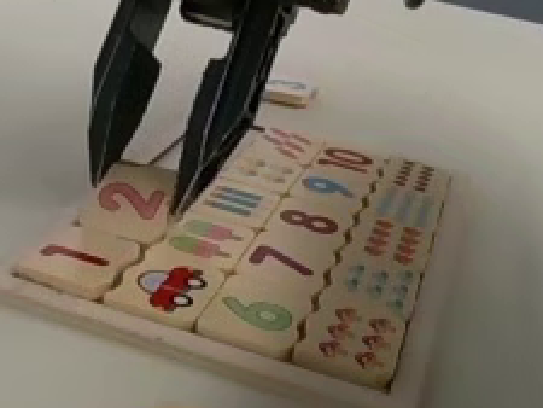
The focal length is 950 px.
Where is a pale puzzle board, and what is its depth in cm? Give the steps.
Pixel: (298, 281)
Opposite edges: (89, 195), (444, 305)
Apparent size = √((444 − 89)² + (305 − 195)²) = 372 px
True size ≈ 12.8 cm
Distance from the camera = focal length × true size / apparent size = 950 × 12.8 / 372 = 32.7 cm
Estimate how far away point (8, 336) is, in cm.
26.5
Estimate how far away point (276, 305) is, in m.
0.291
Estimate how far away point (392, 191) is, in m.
0.392
